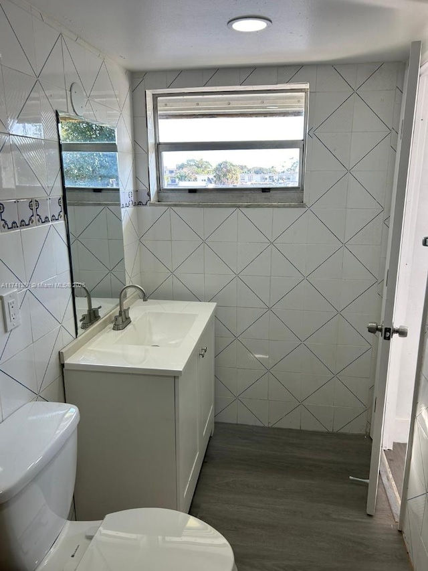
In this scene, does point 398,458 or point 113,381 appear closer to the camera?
point 113,381

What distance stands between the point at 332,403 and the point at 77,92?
7.34 ft

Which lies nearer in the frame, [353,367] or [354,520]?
[354,520]

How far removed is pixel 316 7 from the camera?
1.55 metres

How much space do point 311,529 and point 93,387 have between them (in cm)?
121

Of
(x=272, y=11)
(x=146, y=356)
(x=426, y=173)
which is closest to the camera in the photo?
(x=272, y=11)

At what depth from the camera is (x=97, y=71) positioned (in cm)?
211

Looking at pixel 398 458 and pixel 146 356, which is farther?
pixel 398 458

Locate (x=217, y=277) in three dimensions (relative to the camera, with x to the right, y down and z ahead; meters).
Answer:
(0.02, -0.05, 2.73)

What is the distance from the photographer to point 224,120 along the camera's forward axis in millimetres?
2682

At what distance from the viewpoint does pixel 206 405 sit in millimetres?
2506

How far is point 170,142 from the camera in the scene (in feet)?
9.00

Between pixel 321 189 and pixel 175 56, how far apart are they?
1047mm

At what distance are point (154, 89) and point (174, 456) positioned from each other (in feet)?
6.52

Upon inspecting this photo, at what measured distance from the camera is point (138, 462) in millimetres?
1879

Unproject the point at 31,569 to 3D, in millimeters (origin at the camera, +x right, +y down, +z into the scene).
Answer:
(-554, 864, 1344)

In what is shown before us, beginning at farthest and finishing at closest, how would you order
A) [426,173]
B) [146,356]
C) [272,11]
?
[426,173] → [146,356] → [272,11]

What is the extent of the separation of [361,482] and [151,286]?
5.40 ft

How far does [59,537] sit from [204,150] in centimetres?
213

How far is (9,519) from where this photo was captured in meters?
1.21

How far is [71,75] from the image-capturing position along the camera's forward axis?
1.86 meters

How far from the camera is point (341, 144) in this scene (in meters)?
2.45

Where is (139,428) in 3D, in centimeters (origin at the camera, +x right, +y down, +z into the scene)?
(-31, 60, 185)
